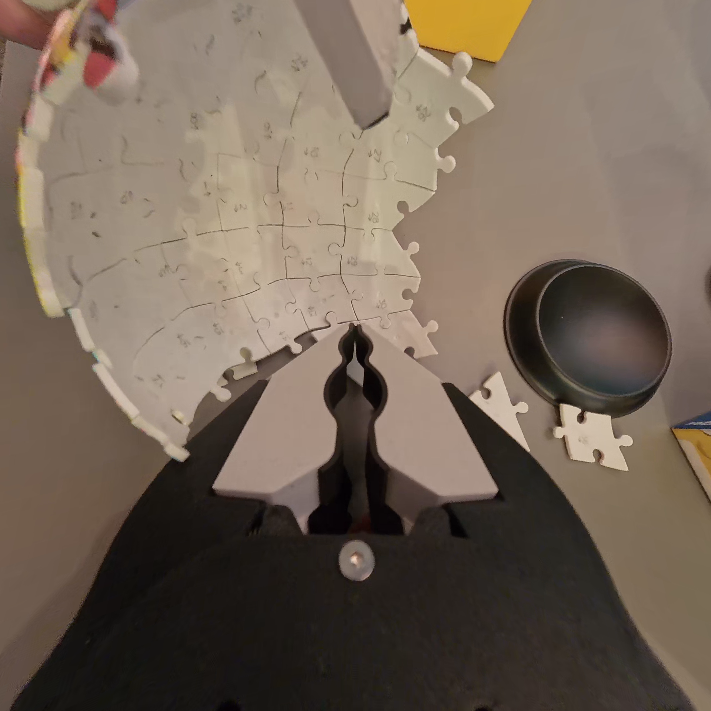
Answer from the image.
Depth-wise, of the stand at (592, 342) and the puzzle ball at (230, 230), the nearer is the puzzle ball.
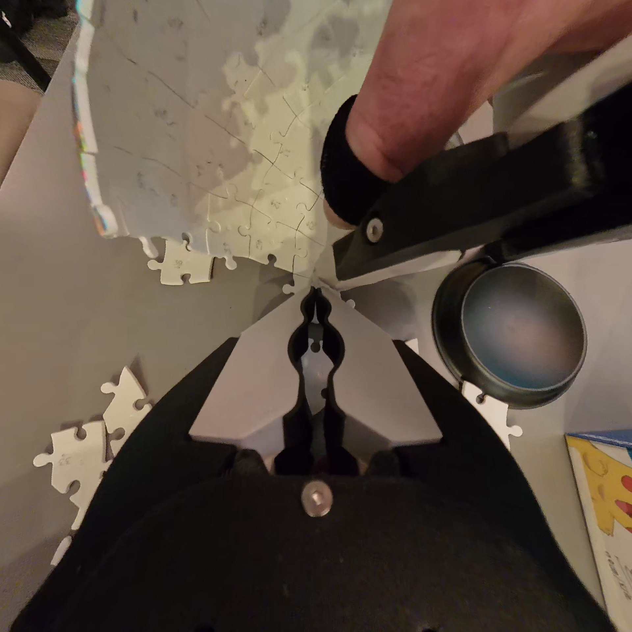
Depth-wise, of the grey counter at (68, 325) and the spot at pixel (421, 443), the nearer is the spot at pixel (421, 443).
